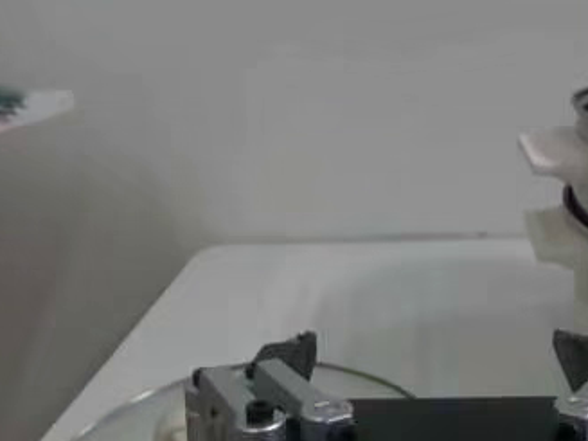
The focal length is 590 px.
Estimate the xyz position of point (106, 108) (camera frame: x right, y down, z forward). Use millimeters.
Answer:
(-218, -134, 754)

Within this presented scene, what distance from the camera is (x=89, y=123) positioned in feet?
2.512

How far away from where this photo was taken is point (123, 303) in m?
0.853

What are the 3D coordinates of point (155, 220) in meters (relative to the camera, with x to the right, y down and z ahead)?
(-0.171, -0.001, 0.800)

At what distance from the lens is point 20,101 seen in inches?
22.49

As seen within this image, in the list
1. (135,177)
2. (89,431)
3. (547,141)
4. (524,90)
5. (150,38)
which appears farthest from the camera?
(135,177)

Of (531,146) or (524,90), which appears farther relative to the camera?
(524,90)

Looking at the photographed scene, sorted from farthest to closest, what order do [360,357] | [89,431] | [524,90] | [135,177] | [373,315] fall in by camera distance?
[135,177], [524,90], [373,315], [360,357], [89,431]

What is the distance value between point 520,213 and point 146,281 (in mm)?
499

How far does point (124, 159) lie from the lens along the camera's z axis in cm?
77.5

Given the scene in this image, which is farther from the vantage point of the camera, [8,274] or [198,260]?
[8,274]

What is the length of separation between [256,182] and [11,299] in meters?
0.382

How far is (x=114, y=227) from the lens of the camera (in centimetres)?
81.3

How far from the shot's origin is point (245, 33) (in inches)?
27.08

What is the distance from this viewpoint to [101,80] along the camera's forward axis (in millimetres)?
741

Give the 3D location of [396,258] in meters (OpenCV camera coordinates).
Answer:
(0.122, 0.045, 0.691)

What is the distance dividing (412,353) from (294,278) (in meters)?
0.197

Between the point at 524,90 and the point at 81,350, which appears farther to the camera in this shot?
the point at 81,350

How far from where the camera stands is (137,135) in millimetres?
760

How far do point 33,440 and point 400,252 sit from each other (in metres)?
0.628

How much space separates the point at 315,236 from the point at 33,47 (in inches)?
15.51

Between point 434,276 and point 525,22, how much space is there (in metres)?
0.302

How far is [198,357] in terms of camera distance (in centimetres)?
54.5
